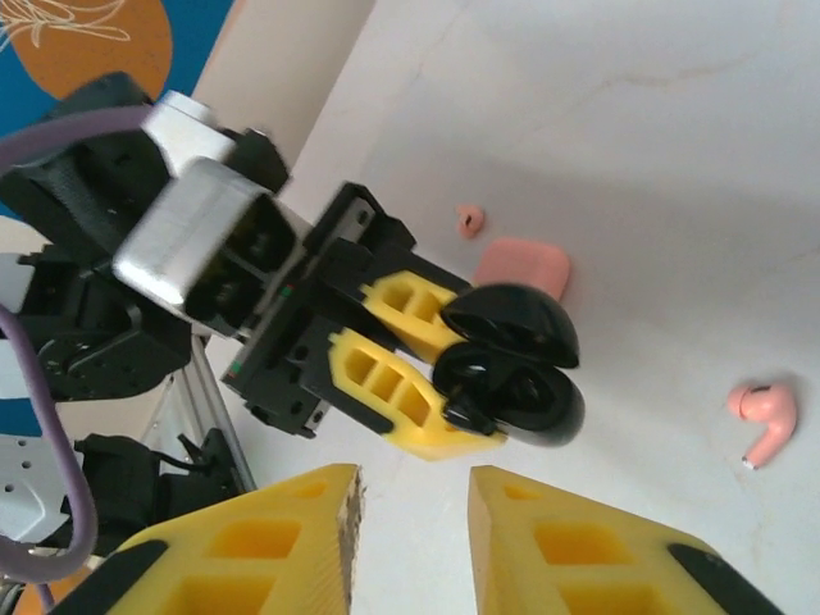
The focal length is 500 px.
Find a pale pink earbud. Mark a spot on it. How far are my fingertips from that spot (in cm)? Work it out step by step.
Where the fingertips would meet: pixel (414, 488), depth ~ 9.4 cm
Pale pink earbud: pixel (764, 404), depth ~ 18.3 cm
Ahead = object depth - fingertip depth = 18.3 - 9.4 = 8.9 cm
Right of the fingertips ~ 13.0 cm
Down from the fingertips ~ 0.2 cm
Distance = sqrt(ahead**2 + right**2 + down**2) = sqrt(8.9**2 + 13.0**2 + 0.2**2) = 15.8 cm
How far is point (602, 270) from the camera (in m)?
0.265
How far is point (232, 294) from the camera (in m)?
0.144
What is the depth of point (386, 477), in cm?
34.0
